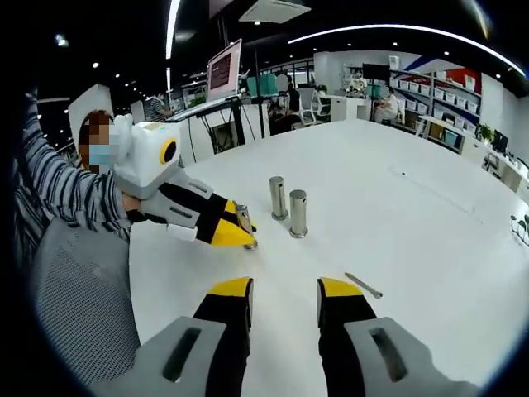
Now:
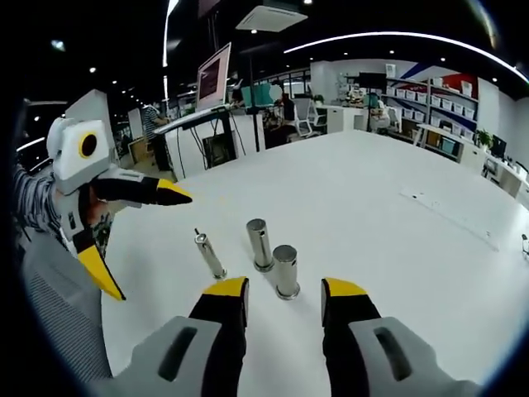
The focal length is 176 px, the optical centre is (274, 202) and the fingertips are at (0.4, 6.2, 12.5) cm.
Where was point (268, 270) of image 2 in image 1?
[283, 219]
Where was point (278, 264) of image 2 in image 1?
[292, 204]
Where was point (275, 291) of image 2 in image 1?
[289, 232]
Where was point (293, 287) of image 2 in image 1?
[303, 227]
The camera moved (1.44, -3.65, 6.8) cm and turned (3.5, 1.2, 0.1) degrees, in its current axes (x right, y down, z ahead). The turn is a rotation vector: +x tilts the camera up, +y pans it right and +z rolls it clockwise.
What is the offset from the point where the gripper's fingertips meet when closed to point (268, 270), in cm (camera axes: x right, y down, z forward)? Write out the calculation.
Match in image 1: (283, 219)
Lens distortion: too large to triangulate
Depth ≈ 19.3 cm
Right of the camera ≈ -0.7 cm
Down from the camera ≈ 7.9 cm
Offset = (right, down, depth) - fingertips = (-0.7, 7.9, 19.3) - (0.4, 6.2, 12.5) = (-1.1, 1.7, 6.8) cm
If I closed now, would that point be between the fingertips? no
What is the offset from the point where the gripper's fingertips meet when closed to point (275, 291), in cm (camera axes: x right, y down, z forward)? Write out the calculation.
Match in image 1: (289, 232)
Lens distortion: too large to triangulate
Depth ≈ 17.0 cm
Right of the camera ≈ 0.1 cm
Down from the camera ≈ 9.5 cm
Offset = (right, down, depth) - fingertips = (0.1, 9.5, 17.0) - (0.4, 6.2, 12.5) = (-0.3, 3.3, 4.5) cm
If I closed now, would that point be between the fingertips? no
